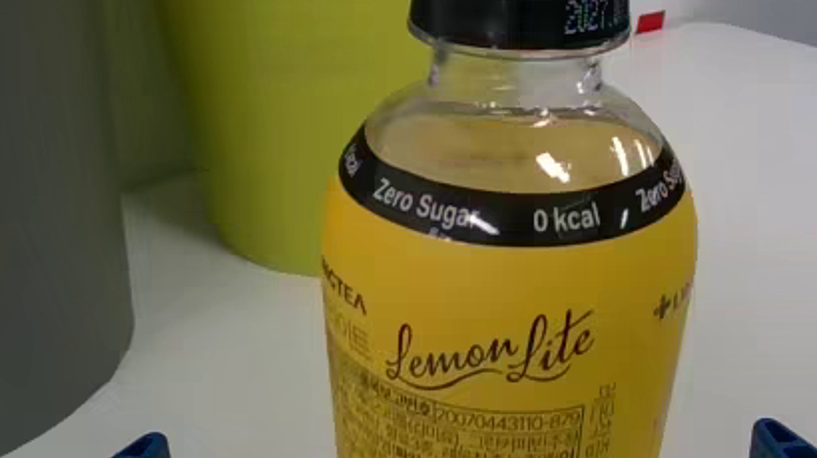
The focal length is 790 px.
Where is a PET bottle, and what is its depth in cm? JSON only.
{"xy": [505, 385], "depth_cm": 11.0}
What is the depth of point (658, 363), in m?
0.120
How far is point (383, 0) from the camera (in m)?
0.313
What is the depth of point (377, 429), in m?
0.124
